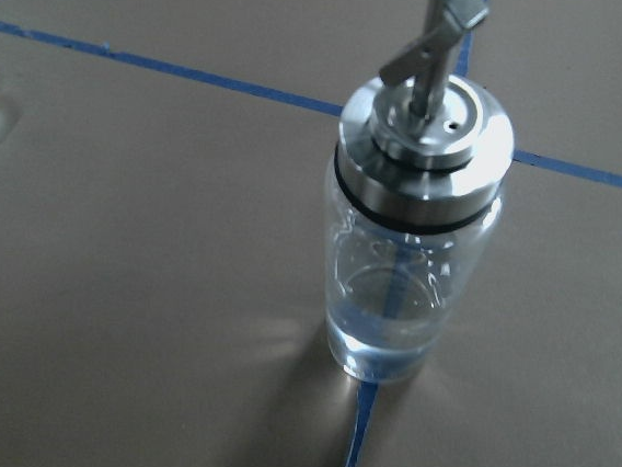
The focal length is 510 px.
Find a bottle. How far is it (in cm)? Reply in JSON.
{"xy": [418, 164], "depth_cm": 13.9}
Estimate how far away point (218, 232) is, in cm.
31.8
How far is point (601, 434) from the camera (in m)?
0.27
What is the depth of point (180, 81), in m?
0.38
